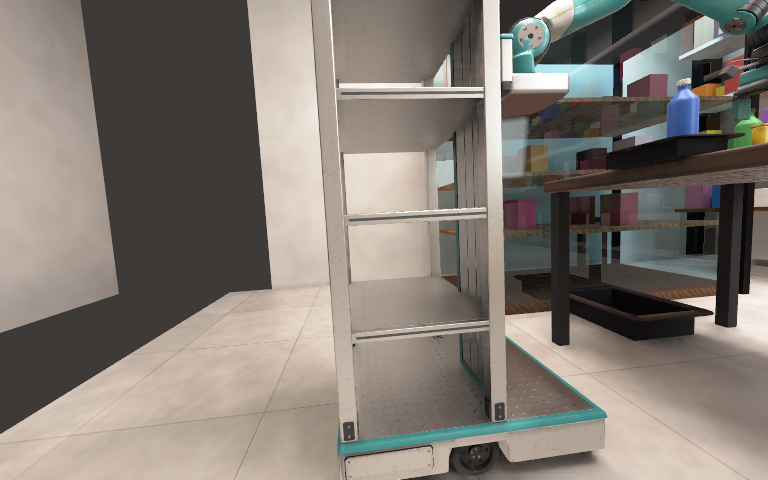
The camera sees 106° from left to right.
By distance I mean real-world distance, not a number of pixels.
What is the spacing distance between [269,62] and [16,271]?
2466 millimetres

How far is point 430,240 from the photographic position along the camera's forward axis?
114.5 centimetres

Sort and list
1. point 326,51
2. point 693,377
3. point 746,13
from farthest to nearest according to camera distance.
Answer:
point 693,377 > point 746,13 > point 326,51

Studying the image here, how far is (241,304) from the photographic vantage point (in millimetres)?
2333

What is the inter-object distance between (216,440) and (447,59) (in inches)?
57.52

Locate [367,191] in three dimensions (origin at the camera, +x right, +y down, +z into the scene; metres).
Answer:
(-0.158, -0.464, 2.792)

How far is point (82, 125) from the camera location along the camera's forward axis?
2.668 m

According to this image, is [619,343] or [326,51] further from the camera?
[619,343]

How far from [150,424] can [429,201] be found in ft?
4.022

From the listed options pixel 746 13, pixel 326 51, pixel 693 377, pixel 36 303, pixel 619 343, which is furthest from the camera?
pixel 36 303

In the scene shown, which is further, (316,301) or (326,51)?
(316,301)

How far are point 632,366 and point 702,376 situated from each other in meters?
0.201

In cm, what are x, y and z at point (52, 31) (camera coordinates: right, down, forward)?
(-277.3, -174.4, 244.4)

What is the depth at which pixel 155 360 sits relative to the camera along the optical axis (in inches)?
56.26

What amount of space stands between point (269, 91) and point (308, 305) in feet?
6.342

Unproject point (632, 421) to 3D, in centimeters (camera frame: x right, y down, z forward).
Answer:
(73.6, 53.8, 86.5)

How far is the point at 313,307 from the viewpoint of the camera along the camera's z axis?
2.152m

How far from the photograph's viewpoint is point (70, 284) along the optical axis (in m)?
2.463

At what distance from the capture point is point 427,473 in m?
0.671

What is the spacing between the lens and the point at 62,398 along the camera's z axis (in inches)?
45.04

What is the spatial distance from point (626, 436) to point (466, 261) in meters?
0.649

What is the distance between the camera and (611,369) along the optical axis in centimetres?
114.2

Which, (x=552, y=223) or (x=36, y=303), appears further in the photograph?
(x=36, y=303)
